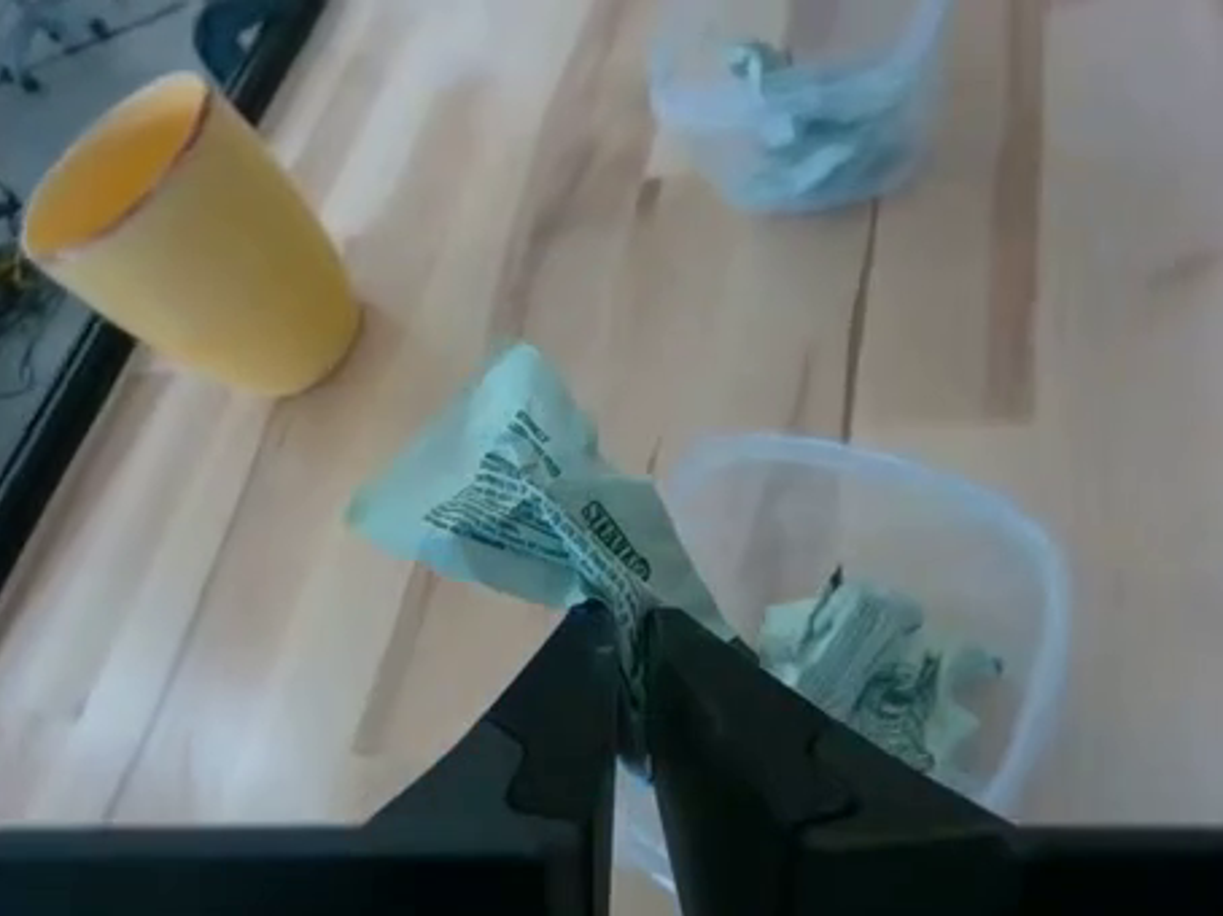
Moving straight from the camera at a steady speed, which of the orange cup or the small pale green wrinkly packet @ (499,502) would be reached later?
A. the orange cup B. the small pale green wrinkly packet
A.
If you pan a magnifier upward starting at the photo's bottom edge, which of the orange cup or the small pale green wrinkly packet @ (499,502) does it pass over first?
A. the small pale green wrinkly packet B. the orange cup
A.
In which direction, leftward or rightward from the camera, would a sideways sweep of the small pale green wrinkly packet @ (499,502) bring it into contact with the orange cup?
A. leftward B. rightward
A.
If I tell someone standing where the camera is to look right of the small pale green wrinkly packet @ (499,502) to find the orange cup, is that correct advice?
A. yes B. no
B.
